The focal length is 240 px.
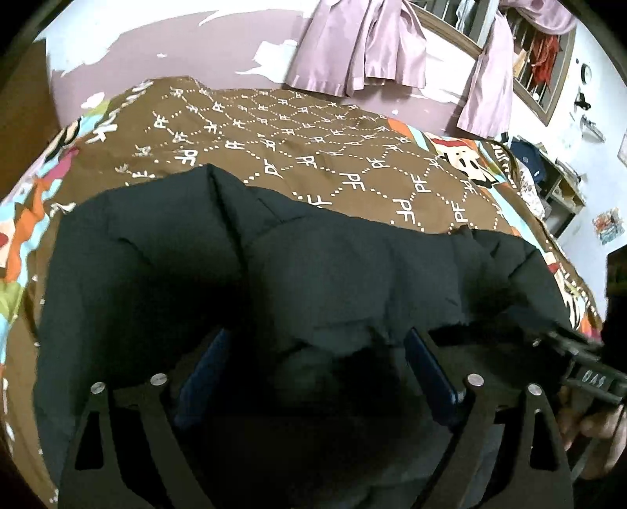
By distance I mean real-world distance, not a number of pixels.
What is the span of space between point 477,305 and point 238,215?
0.203 metres

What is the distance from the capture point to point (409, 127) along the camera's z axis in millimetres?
633

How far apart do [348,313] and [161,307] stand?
0.100m

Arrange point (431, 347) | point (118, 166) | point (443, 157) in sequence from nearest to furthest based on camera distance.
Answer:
1. point (431, 347)
2. point (118, 166)
3. point (443, 157)

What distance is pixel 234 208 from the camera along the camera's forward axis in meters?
0.144

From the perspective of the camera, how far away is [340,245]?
0.138m

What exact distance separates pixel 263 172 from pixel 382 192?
14.7 centimetres

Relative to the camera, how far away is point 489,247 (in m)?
0.235

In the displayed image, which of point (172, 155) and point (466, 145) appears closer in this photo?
point (172, 155)

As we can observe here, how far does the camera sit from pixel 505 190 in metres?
0.644

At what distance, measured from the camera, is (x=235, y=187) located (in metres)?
0.151

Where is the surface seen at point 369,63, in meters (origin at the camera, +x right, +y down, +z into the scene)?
(0.174, -0.637, 0.549)

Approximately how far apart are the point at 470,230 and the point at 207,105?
0.536 m

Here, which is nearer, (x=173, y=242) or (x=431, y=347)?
(x=431, y=347)

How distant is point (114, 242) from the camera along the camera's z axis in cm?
10.7

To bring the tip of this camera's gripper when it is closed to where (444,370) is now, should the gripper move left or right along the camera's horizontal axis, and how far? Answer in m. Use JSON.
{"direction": "right", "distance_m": 0.048}

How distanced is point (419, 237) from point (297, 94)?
64.8 centimetres

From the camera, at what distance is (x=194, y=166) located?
224mm

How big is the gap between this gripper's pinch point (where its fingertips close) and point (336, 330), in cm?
2.0

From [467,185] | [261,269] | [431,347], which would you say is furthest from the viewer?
[467,185]

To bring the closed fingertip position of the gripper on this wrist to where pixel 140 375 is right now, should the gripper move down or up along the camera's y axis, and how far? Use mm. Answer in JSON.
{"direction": "down", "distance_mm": 22}

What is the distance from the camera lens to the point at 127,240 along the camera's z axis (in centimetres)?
11.1

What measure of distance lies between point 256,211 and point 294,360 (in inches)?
3.64

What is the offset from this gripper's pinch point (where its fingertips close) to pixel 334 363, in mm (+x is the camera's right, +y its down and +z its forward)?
(9, 12, -23)

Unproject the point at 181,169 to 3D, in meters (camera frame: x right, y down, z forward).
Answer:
(-0.142, -0.101, 0.214)

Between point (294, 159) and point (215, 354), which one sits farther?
point (294, 159)

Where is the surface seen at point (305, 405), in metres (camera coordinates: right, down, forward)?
(-0.004, 0.063, 0.094)
